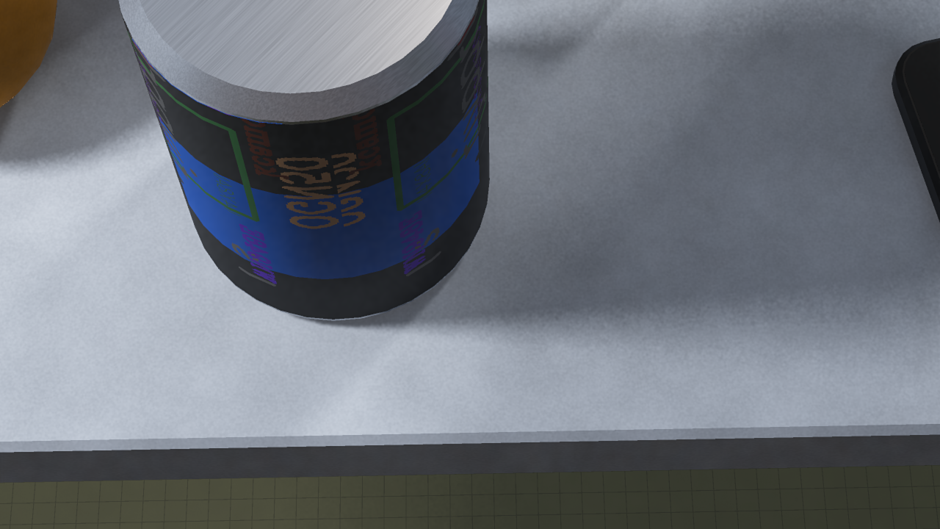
the spot at pixel [357, 196] depth: 0.410 metres.
measured depth of the can at [324, 141]: 0.385 metres.
range to the spot at pixel [139, 87]: 0.501 metres.
depth at the spot at pixel [936, 67]: 0.490 metres.
